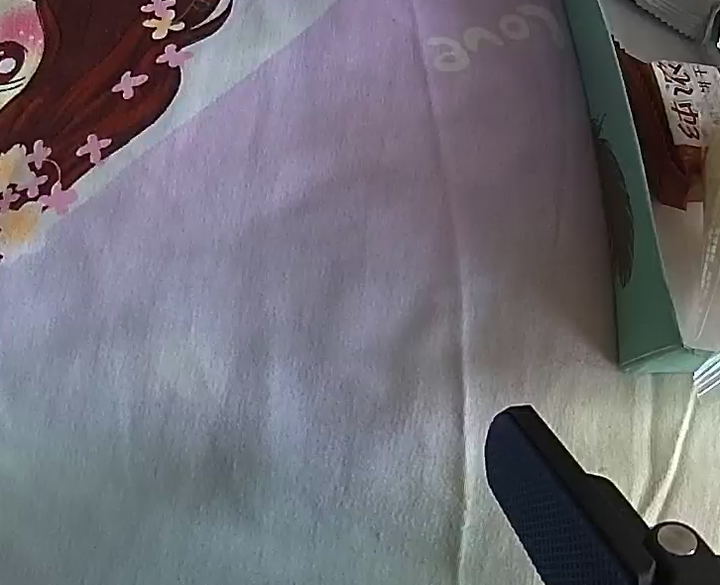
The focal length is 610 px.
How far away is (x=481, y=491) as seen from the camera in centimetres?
14.8

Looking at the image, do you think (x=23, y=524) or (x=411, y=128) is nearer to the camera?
(x=23, y=524)

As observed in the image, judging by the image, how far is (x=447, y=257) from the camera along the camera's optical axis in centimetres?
16.5

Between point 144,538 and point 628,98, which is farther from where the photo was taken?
point 628,98

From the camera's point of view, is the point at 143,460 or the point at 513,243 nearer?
the point at 143,460

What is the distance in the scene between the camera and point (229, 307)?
154mm

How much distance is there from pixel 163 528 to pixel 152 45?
14.3 cm

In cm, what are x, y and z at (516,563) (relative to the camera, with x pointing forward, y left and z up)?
(14.3, -4.3, -6.9)

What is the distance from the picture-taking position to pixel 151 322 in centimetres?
15.0

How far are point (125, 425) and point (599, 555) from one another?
0.370ft

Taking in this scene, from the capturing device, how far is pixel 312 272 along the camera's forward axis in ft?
0.523

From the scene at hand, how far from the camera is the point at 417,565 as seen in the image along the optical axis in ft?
0.463

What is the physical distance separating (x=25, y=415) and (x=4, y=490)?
0.069 feet

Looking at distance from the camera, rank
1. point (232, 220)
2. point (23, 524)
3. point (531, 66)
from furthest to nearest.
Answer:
point (531, 66) → point (232, 220) → point (23, 524)

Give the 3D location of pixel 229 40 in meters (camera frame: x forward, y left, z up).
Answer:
(0.175, 0.039, 0.079)

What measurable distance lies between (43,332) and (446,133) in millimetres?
127

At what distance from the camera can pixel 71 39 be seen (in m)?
0.169

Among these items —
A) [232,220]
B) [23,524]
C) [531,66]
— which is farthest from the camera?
[531,66]

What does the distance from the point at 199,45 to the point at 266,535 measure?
0.471 feet

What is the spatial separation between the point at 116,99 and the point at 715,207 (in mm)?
171

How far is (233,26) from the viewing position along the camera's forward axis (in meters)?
0.177

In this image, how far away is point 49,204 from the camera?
154 millimetres

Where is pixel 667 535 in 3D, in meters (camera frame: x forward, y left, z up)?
(0.077, -0.047, -0.036)
